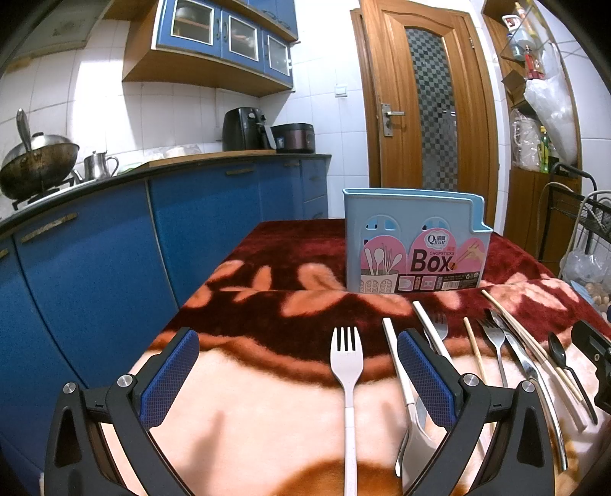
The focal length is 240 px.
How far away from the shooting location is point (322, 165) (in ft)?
4.738

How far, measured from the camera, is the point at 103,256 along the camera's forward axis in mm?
405

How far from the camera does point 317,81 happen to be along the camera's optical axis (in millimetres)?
1263

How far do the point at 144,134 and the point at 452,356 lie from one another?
4.217ft

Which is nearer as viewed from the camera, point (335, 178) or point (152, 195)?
point (152, 195)

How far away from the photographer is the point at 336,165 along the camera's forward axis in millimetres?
1480

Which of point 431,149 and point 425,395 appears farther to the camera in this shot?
point 431,149

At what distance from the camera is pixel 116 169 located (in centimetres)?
65.7

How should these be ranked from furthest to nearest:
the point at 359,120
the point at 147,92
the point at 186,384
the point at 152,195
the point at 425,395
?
1. the point at 359,120
2. the point at 147,92
3. the point at 152,195
4. the point at 186,384
5. the point at 425,395

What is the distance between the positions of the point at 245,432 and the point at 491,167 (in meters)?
1.625

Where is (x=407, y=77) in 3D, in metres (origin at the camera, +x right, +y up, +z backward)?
(0.564, 0.970, -0.860)

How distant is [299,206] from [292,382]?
1140 millimetres

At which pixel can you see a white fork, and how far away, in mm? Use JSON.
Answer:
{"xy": [346, 366], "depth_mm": 163}

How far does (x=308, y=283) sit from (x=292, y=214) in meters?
0.913

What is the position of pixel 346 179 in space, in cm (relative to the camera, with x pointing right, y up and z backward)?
(30.6, 54.9, -149.4)

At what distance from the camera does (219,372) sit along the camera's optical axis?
16.6cm

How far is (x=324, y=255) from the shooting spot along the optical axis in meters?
0.366

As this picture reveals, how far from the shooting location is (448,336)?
0.567 feet
